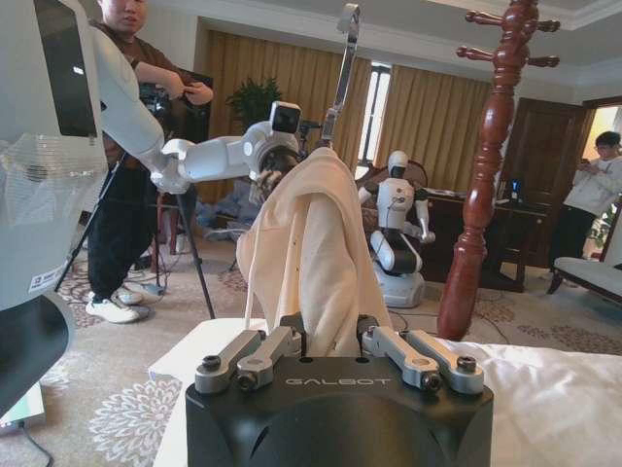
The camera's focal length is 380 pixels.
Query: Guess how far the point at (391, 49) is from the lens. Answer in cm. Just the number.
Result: 437.3
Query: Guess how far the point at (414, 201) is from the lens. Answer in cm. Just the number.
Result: 315.6
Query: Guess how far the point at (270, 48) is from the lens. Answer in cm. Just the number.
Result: 473.9
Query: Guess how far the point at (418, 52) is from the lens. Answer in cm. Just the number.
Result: 440.5
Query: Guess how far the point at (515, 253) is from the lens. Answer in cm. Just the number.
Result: 389.6
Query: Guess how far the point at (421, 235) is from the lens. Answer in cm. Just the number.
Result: 306.8
